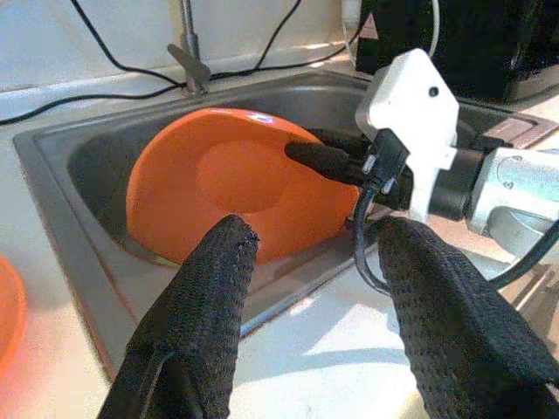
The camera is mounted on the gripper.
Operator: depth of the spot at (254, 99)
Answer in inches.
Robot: 22.8in, roughly.
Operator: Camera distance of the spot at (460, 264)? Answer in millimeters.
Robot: The spot at (460, 264) sits about 73mm away.
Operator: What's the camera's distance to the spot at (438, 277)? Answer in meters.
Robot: Maybe 0.072m.
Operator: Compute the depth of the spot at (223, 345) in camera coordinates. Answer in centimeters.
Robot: Depth: 6.9cm.
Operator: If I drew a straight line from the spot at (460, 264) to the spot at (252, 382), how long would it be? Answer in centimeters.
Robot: Just about 13.0cm.
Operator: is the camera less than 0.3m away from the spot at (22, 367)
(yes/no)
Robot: yes
